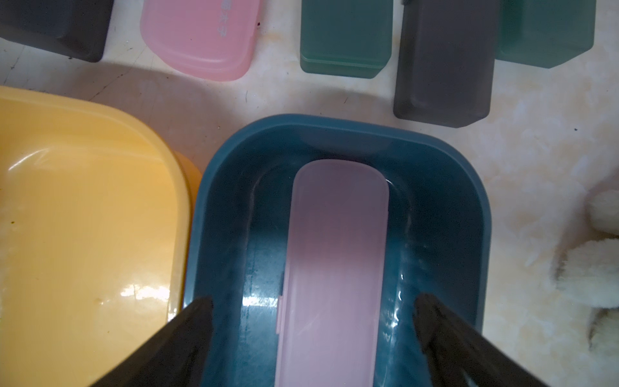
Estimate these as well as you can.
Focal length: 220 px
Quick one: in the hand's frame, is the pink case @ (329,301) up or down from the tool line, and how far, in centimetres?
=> down: 5.7 centimetres
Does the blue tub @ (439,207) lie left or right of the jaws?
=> right
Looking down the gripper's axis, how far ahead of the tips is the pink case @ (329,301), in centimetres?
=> about 5.2 centimetres
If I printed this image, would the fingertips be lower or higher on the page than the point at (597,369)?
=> higher
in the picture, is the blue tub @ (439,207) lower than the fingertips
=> no
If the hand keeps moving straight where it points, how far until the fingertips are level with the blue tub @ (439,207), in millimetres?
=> about 79 millimetres
